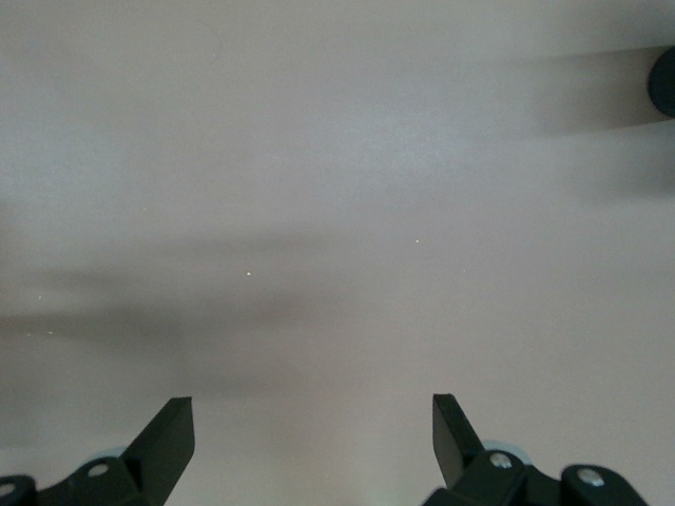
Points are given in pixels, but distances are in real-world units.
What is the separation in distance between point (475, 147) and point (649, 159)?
24.3 centimetres

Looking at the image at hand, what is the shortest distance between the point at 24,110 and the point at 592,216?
799mm

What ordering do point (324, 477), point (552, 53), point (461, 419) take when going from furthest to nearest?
point (324, 477), point (552, 53), point (461, 419)

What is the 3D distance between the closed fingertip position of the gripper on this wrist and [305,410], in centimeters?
49.8

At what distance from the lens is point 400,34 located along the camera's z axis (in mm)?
533

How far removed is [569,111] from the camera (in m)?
0.549

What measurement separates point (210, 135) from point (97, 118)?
0.509 ft

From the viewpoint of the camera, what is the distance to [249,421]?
63.0 centimetres

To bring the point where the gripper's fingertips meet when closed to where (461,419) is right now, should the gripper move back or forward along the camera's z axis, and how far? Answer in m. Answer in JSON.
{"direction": "back", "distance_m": 0.032}

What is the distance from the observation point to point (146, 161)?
0.562m

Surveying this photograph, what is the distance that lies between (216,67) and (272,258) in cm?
26.8

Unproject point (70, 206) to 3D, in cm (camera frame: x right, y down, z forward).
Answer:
(-38.2, -6.9, 57.2)

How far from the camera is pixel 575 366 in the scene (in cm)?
61.3

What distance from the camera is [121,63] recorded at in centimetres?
54.0

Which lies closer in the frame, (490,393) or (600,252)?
(600,252)

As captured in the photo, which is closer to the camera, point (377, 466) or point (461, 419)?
point (461, 419)

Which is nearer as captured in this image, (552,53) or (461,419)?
(461,419)

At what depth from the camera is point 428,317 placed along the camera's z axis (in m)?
0.600

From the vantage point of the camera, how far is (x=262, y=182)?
1.862 feet

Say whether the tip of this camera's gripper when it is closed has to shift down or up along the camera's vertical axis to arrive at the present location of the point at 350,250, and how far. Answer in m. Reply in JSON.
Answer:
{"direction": "up", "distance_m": 0.066}

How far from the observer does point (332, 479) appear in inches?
25.47

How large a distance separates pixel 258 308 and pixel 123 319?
0.665 ft

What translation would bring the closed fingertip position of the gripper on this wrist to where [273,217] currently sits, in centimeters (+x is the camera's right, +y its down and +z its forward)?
(-8.3, -11.2, 41.2)

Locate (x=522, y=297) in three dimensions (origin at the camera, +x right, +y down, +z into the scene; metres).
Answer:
(0.267, 0.063, 0.595)

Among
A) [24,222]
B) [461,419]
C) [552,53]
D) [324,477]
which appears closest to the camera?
[461,419]

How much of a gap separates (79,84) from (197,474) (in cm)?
60.2

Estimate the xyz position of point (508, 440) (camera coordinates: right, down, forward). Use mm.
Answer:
(264, 291, 635)
